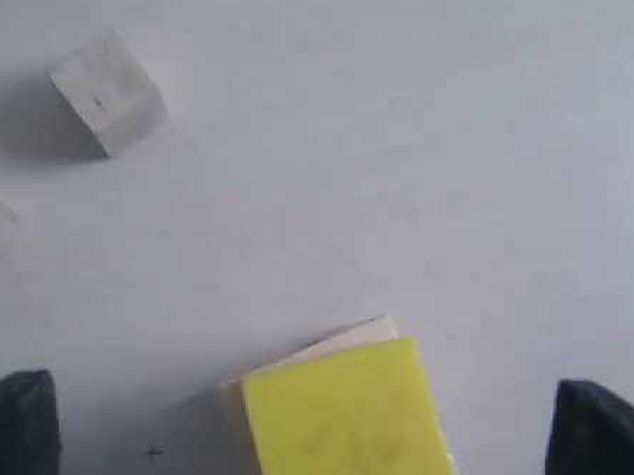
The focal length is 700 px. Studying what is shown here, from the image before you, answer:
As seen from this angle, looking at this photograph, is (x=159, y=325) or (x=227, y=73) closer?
(x=159, y=325)

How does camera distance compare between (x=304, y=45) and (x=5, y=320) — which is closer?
(x=5, y=320)

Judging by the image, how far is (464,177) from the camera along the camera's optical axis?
0.393m

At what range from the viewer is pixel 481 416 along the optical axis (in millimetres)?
373

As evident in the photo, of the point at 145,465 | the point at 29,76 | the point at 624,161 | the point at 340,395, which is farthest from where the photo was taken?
the point at 624,161

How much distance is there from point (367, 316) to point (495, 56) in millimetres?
167

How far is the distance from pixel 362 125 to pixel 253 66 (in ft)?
0.224

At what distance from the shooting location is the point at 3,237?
345 mm

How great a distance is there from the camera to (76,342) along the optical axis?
354 millimetres

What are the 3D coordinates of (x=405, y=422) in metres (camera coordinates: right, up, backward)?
(0.028, -0.060, -0.228)

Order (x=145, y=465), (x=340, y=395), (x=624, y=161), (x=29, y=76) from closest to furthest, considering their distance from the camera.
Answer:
(x=340, y=395) < (x=145, y=465) < (x=29, y=76) < (x=624, y=161)

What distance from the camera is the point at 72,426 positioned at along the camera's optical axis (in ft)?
1.140

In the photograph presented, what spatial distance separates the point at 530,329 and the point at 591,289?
0.138ft

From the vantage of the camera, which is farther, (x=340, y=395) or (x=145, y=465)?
(x=145, y=465)

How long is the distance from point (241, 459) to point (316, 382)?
147 millimetres

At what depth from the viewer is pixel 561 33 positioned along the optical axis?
41.4 cm

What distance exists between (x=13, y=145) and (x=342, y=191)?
17.3 centimetres

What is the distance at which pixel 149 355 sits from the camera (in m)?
0.357

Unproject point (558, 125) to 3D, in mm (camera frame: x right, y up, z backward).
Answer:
(137, 63, -405)

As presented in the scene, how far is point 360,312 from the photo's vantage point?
37.4cm

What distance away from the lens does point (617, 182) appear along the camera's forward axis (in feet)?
1.323

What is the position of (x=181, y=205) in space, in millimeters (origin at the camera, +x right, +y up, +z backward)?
(-72, 17, -371)

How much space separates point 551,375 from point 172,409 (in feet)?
0.656
